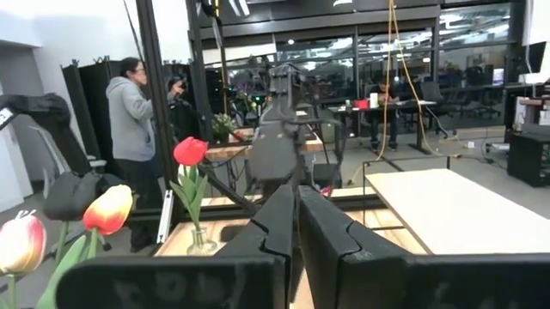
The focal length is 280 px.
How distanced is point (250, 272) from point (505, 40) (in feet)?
18.525

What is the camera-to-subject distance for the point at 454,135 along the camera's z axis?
4.275m

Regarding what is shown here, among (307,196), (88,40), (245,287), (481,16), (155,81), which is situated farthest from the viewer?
(481,16)

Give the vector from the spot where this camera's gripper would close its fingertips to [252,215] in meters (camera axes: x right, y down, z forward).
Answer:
(-0.073, 0.169, 0.715)

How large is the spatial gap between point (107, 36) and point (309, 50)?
288.6cm

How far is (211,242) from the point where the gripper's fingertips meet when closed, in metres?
0.458

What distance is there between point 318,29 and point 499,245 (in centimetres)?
465.3

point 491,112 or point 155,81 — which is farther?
point 491,112

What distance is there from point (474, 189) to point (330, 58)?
4.320 metres

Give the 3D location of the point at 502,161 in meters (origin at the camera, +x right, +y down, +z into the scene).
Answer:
(2.781, 0.117, 3.359)

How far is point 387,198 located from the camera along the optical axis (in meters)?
0.529

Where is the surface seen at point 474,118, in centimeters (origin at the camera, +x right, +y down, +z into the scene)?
(313.1, -51.9, 430.4)

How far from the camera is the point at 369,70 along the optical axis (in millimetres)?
4469

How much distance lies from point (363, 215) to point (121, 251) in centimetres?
216.7

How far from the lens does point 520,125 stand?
9.882 ft

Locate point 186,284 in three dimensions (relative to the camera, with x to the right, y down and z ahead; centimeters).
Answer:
(-1.1, 1.7, 3.6)

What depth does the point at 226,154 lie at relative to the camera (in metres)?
1.783

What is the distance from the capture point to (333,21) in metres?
4.438

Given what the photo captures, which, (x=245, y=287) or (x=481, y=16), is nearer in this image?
(x=245, y=287)

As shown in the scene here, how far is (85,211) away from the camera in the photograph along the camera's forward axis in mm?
235

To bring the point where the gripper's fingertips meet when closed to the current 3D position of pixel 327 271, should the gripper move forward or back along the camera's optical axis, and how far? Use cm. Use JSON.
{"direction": "back", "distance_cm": 4.1}

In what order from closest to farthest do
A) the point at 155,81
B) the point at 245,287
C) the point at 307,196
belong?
the point at 245,287 < the point at 307,196 < the point at 155,81

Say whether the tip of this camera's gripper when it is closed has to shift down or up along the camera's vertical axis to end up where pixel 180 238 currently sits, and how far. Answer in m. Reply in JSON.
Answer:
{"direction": "down", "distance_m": 0.211}

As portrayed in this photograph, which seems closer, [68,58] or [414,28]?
[68,58]

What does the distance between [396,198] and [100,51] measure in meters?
4.104

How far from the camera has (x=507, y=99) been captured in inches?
130.34

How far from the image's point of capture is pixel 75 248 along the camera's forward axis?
225 mm
